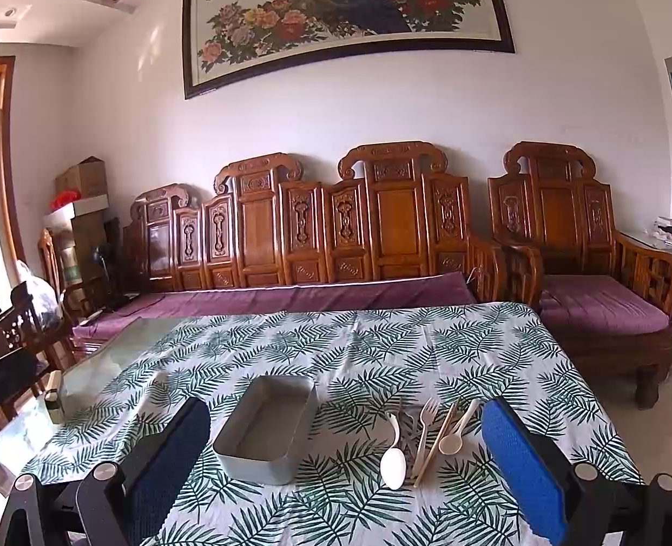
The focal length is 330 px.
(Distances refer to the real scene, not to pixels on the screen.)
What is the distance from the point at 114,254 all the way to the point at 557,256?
2537 millimetres

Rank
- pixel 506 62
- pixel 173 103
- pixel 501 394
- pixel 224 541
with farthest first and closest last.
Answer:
pixel 173 103, pixel 506 62, pixel 501 394, pixel 224 541

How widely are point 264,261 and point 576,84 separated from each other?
6.341 feet

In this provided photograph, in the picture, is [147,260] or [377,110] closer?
[377,110]

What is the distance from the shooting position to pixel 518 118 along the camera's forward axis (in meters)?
1.337

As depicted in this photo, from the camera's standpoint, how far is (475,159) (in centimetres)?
145.0

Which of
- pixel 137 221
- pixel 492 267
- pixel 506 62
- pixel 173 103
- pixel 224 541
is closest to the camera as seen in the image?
pixel 224 541

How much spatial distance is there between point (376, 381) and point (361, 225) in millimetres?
1052

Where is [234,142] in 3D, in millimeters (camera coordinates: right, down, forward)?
(-559, -727, 1683)

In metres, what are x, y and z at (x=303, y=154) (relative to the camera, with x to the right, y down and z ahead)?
(-0.168, -0.608, 1.628)

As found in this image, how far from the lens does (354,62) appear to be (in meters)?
1.441

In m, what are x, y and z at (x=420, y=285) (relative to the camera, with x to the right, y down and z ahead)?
(0.361, 0.050, 1.393)

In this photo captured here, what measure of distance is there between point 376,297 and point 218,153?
1199 millimetres

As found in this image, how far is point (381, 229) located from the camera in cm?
155.3

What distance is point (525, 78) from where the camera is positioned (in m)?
1.267

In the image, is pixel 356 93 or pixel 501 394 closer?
pixel 501 394

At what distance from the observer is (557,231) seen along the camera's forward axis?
4.402 ft

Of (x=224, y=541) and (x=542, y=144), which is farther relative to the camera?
(x=542, y=144)

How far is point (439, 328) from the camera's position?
2.596 feet

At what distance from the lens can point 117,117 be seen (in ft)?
5.858

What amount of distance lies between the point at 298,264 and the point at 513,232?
1.057 meters

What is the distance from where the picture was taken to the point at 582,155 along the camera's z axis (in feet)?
4.124

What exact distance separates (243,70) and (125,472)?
6.368ft
